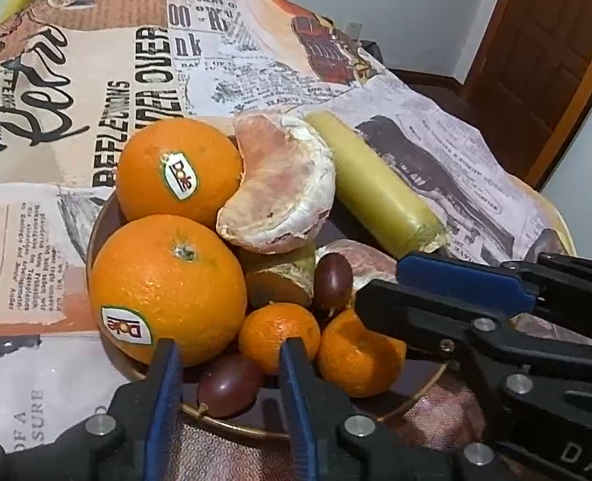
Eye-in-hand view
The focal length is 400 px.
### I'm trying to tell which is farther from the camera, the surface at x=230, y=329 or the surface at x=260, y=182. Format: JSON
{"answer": "surface at x=260, y=182"}

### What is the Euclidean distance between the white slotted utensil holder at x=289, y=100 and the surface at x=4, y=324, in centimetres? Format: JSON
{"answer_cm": null}

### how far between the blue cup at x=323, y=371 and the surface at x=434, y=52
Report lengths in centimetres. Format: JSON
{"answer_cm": null}

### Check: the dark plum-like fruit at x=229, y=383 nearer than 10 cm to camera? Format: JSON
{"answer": false}

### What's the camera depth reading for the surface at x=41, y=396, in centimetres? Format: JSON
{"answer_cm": 12.6}

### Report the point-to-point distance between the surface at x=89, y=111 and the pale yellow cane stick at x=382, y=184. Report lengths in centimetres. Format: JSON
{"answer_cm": 25.0}

